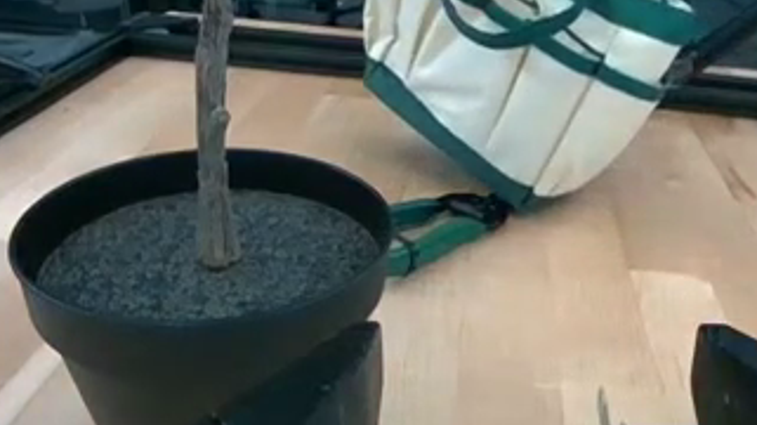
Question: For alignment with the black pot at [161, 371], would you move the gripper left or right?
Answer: left

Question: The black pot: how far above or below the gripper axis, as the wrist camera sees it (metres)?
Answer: 0.060 down

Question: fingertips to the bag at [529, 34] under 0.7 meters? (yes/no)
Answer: Yes.

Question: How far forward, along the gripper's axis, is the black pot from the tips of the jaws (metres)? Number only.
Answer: 0.095

